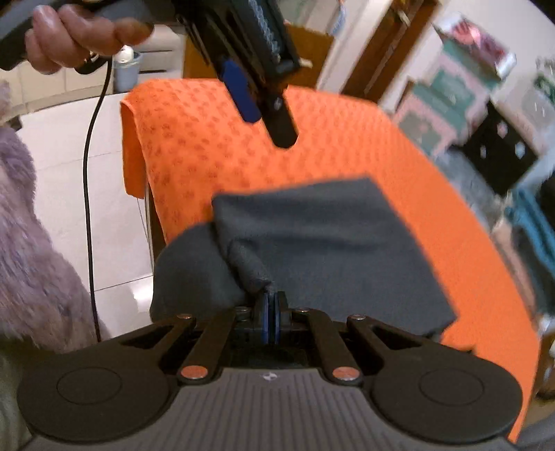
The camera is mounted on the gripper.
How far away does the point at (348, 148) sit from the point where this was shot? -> About 36.9 cm
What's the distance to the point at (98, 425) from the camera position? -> About 2.9 cm
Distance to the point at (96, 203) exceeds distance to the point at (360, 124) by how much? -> About 53.7 cm
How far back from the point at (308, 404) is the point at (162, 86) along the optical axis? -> About 26.6 cm
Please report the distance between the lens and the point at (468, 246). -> About 35.5 cm
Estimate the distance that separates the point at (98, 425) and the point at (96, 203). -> About 125.0 cm
